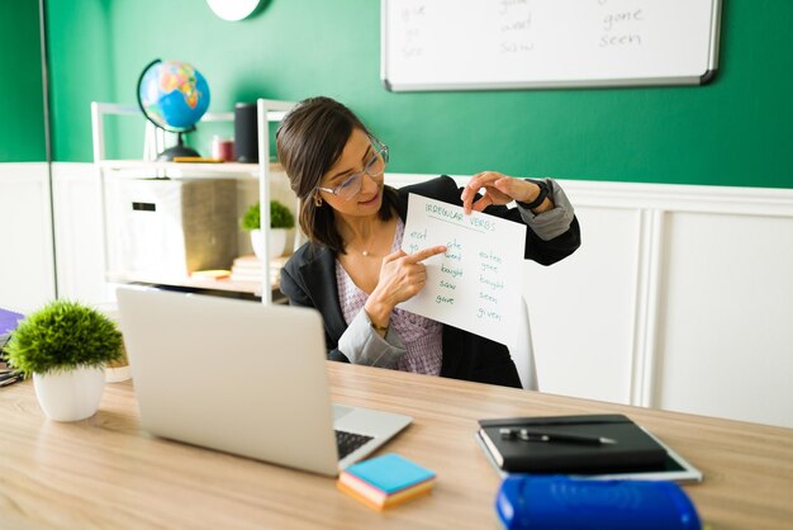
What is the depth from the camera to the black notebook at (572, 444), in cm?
89.3
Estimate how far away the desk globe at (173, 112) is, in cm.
270.1
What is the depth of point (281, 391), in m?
0.91
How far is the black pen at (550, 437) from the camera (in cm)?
90.5
